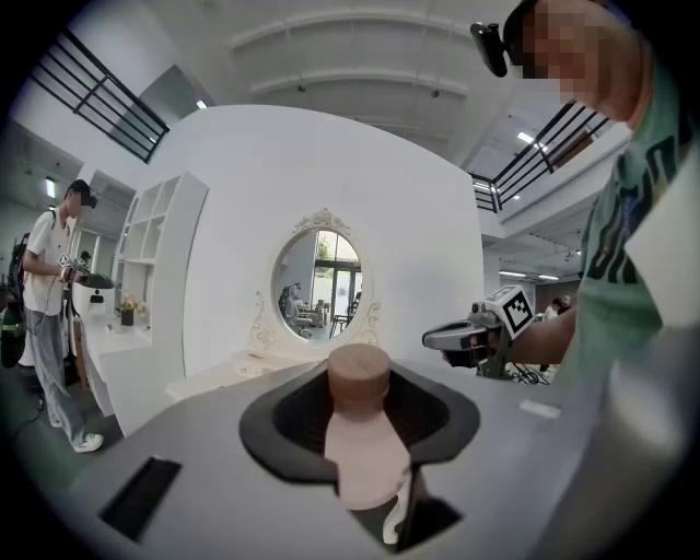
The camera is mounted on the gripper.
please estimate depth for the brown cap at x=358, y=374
8 cm
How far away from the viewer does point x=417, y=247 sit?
75 cm
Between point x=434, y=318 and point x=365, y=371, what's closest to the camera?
point x=365, y=371
